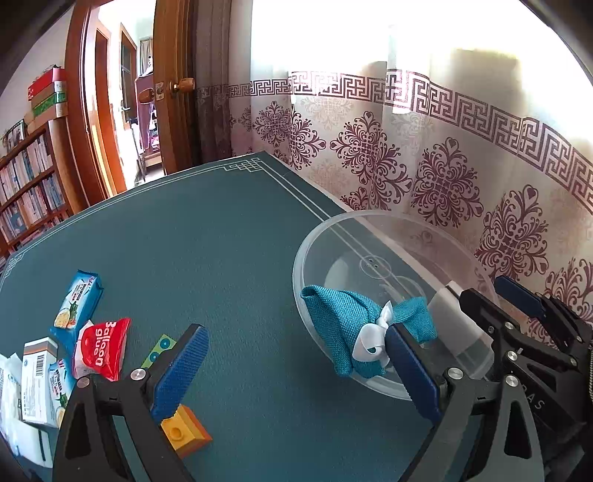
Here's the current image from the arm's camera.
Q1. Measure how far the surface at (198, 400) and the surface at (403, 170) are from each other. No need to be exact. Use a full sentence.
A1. Measured point to point, the surface at (198, 400) and the surface at (403, 170) are 314 millimeters apart.

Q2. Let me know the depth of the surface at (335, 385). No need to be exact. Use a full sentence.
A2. The surface at (335, 385) appears at a camera distance of 157 millimeters.

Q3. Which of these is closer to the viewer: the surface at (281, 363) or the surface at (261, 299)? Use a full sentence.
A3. Of the surface at (281, 363) and the surface at (261, 299), nearest the camera position is the surface at (281, 363).

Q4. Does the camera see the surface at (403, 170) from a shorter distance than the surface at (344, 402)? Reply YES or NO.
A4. NO.

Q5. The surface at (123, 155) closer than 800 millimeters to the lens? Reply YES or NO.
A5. NO.

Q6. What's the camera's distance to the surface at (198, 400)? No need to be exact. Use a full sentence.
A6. The range from the camera to the surface at (198, 400) is 140 millimeters.

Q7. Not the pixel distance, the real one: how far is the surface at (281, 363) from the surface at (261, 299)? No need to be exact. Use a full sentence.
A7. The segment joining the surface at (281, 363) and the surface at (261, 299) has a length of 67 millimeters.

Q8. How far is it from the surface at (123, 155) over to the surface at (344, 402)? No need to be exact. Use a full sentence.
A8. Measured point to point, the surface at (123, 155) and the surface at (344, 402) are 2934 millimeters apart.

